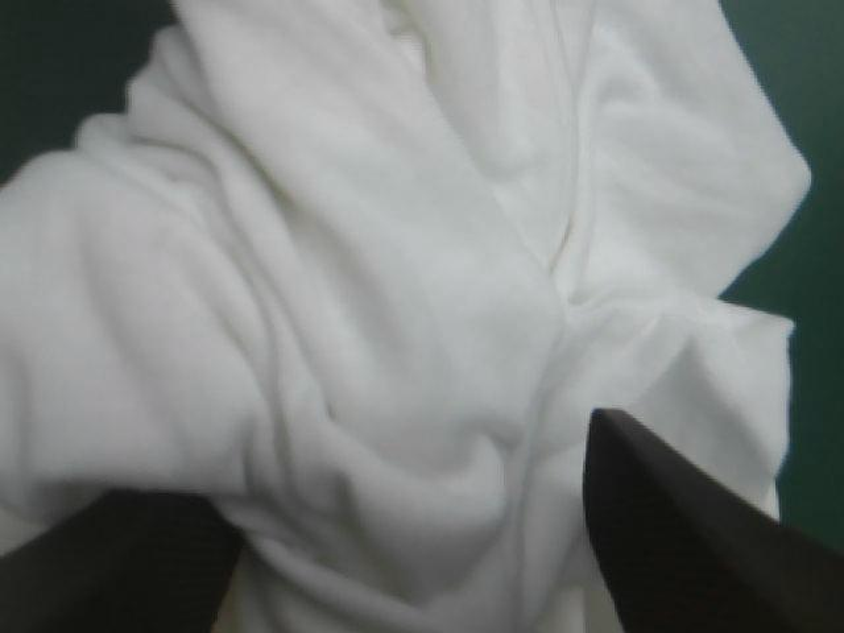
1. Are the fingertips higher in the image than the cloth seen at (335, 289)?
no
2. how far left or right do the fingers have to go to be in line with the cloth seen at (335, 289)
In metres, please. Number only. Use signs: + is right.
-0.014
